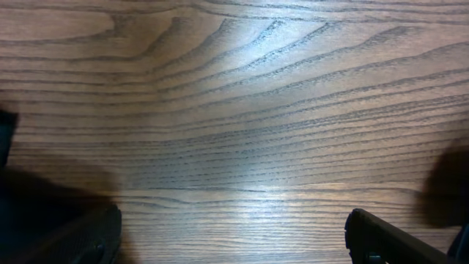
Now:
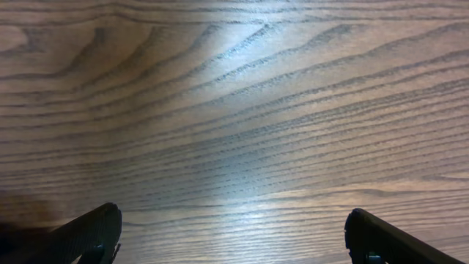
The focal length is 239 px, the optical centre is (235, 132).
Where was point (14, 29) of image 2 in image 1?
[104, 16]
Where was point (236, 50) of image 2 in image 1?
[296, 45]
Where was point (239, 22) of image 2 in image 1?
[302, 19]
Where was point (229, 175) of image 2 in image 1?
[275, 163]
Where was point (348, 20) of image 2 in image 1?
[406, 22]
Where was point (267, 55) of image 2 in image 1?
[324, 51]
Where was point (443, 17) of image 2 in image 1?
out of view
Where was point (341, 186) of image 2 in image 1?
[379, 183]
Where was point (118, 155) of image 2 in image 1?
[177, 135]
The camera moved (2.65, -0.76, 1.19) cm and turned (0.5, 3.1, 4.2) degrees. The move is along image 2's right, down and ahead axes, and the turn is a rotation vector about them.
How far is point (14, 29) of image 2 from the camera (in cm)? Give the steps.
Match in image 1: (104, 16)
Lens distortion: small
With the camera's turn undone = (104, 16) rotated by (-0.5, -3.1, -4.2) degrees = (79, 25)
Parallax in x = 79 - 14 = 65 px
Pixels from centre = 79 - 235 = -156 px
Depth = (focal length · move right - pixels from centre · move ahead) / parallax = (239 · 2.65 - (-156) · 1.19) / 65 = (633.35 - (-185.64)) / 65 = 818.99 / 65 = 12.6 cm
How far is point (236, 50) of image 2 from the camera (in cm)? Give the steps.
Match in image 1: (296, 45)
Lens distortion: small
With the camera's turn undone = (296, 45) rotated by (-0.5, -3.1, -4.2) degrees = (276, 45)
Parallax in x = 276 - 236 = 40 px
Pixels from centre = 276 - 235 = 41 px
Depth = (focal length · move right - pixels from centre · move ahead) / parallax = (239 · 2.65 - 41 · 1.19) / 40 = (633.35 - 48.79) / 40 = 584.56 / 40 = 14.6 cm
